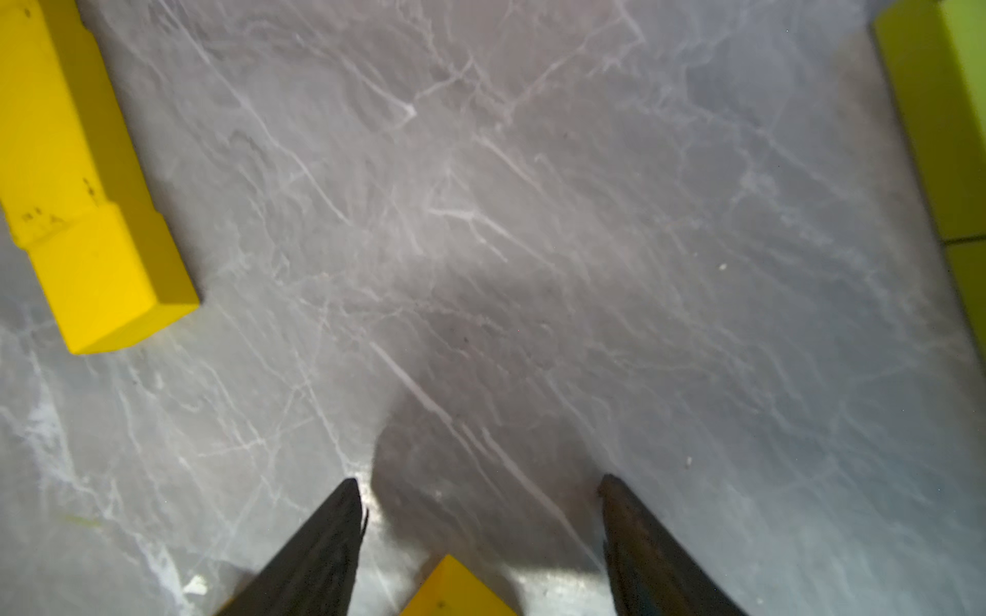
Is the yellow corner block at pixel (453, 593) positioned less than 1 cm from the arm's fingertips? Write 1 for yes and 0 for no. 0
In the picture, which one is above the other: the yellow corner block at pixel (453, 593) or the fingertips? the fingertips
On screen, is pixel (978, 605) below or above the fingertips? below
